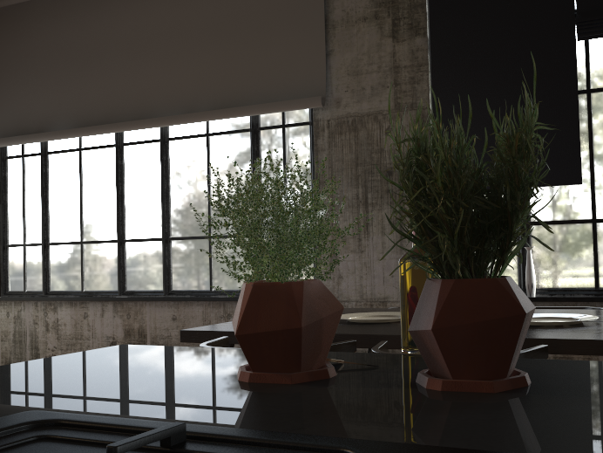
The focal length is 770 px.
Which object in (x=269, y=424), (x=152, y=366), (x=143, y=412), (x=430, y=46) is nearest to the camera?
(x=269, y=424)

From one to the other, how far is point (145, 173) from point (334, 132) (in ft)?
7.53

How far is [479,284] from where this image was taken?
83 centimetres

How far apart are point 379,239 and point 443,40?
1.81 meters

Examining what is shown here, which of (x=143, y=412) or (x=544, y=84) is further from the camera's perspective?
(x=544, y=84)

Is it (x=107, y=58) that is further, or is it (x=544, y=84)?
(x=107, y=58)

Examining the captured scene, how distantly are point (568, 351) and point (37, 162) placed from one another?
23.5ft

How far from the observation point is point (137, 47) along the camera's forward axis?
8160 millimetres

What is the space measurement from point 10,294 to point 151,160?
2.52 meters

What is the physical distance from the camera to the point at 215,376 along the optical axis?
97cm

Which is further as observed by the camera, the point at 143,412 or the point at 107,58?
the point at 107,58

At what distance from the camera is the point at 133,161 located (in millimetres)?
8329

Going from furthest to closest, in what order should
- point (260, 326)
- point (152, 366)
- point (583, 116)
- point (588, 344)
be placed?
point (583, 116) → point (588, 344) → point (152, 366) → point (260, 326)

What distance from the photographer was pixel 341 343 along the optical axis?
3.61 meters

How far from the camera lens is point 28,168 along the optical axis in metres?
9.08

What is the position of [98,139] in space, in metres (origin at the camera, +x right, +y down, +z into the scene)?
(-2.23, -0.96, 8.58)

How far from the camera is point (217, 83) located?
7.65 m

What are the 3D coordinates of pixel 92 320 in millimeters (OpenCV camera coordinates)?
(-2248, 1015, 8427)

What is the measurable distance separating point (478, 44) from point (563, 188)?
1394mm

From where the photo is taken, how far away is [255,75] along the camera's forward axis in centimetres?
744

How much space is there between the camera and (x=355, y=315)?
4754 millimetres

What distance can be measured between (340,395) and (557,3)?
603 cm

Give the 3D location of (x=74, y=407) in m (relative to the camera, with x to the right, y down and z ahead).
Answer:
(-0.23, 0.19, 0.81)
